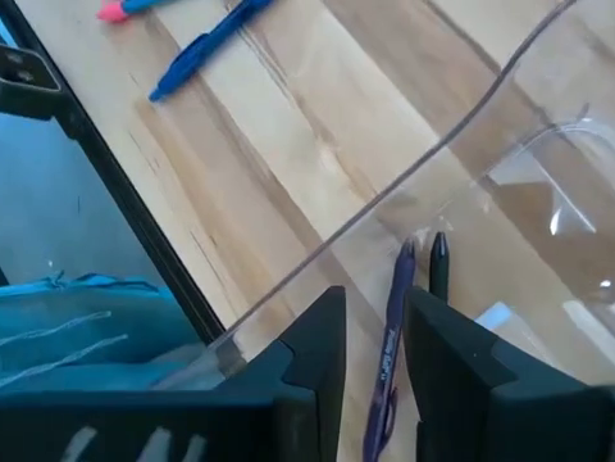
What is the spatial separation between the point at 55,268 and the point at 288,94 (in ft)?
5.532

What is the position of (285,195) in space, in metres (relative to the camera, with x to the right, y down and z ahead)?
(-0.013, -0.022, 0.260)

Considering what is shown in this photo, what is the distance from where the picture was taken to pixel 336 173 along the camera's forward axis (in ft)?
0.799

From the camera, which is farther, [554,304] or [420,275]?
[420,275]

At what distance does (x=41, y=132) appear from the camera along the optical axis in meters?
1.632

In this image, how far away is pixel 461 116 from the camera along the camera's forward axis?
0.211m

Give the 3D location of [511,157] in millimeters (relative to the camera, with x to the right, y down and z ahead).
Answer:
(103, -37, 201)

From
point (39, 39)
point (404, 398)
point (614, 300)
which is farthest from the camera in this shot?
point (39, 39)

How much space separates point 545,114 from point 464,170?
0.045 meters

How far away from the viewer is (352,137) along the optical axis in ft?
0.781

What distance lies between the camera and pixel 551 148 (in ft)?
0.633

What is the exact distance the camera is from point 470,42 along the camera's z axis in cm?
20.7

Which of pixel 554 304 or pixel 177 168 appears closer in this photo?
pixel 554 304

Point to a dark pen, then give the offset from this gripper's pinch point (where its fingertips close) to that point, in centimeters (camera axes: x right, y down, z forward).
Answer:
(438, 262), offset (5.0, -0.3, 10.5)

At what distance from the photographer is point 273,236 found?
0.265m

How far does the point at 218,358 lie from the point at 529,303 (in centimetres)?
20.1

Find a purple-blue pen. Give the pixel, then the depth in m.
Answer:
[387,347], 0.231 m

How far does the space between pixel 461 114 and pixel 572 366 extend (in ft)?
0.448

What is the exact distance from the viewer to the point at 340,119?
24.1 centimetres
